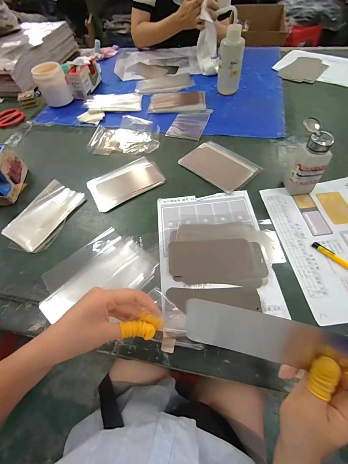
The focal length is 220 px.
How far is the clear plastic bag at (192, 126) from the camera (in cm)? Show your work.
Endpoints: (165, 135), (212, 110)
Real span ≈ 16.2 cm
Span in the image = √((212 - 165)² + (135 - 110)²) = 53 px
Depth = focal length · real span / span in the image = 220 · 16.2 / 53 = 67.2 cm
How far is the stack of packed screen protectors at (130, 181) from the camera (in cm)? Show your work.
Endpoints: (93, 198), (157, 166)
Real span ≈ 17.9 cm
Span in the image = √((157 - 93)² + (198 - 166)²) = 72 px
Depth = focal length · real span / span in the image = 220 · 17.9 / 72 = 54.7 cm
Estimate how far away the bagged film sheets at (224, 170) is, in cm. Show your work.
Endpoints: (178, 161), (261, 169)
Real span ≈ 21.4 cm
Span in the image = √((261 - 178)² + (169 - 161)²) = 83 px
Depth = focal length · real span / span in the image = 220 · 21.4 / 83 = 56.7 cm
